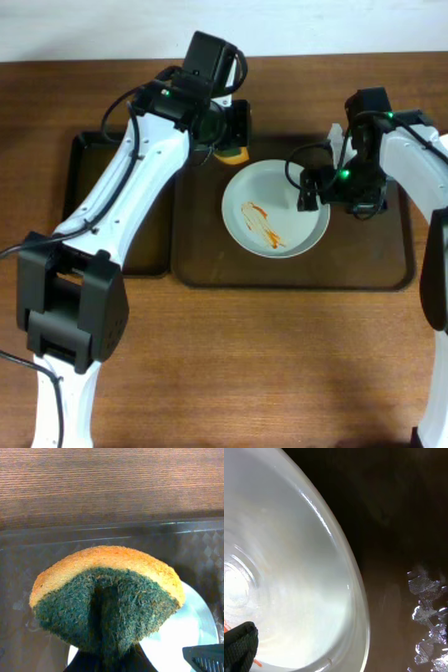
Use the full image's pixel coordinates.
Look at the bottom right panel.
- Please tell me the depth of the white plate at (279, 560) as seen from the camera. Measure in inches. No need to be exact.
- Approximately 5 inches.
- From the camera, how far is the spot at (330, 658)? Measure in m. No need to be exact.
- Approximately 0.13 metres.
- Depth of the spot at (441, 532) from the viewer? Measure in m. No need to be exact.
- Approximately 0.08 metres.
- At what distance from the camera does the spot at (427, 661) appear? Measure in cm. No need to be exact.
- Approximately 10 centimetres.
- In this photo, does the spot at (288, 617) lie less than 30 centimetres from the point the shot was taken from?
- Yes.
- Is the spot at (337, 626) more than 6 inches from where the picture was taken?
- No.
